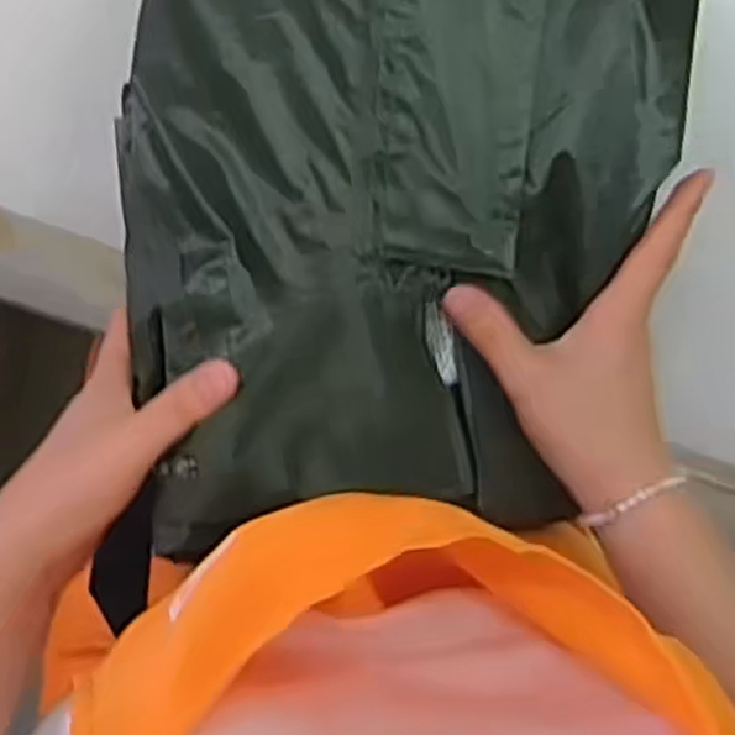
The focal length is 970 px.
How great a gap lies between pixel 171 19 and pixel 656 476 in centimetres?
28.5

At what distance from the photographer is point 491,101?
0.43 m

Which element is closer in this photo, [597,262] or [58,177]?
[597,262]

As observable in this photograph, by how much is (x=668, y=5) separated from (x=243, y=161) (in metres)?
0.20

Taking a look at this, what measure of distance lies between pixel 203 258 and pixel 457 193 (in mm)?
116

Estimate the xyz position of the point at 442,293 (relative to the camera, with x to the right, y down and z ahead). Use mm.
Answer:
(32, -33, 427)

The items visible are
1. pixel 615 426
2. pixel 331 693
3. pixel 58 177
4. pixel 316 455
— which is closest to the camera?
pixel 331 693

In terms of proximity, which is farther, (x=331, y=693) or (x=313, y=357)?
(x=313, y=357)

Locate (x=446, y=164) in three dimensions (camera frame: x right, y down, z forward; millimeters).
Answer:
(34, -88, 423)

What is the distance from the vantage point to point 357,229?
0.41m

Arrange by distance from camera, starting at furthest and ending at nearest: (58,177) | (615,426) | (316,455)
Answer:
(58,177) > (615,426) > (316,455)

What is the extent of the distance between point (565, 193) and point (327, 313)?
0.398 ft

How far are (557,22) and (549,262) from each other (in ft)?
0.34

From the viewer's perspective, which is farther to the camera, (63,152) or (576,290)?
(63,152)

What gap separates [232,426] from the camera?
38.0cm

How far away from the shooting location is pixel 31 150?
509 millimetres

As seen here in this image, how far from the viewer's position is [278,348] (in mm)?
390

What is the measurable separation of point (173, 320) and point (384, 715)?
0.573 feet

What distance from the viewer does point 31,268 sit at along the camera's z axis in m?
0.52

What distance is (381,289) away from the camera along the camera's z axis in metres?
0.41

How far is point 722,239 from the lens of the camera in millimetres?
1156

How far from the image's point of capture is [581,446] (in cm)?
42.1

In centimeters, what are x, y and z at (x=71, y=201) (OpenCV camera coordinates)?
(-16.0, -8.9, 50.7)
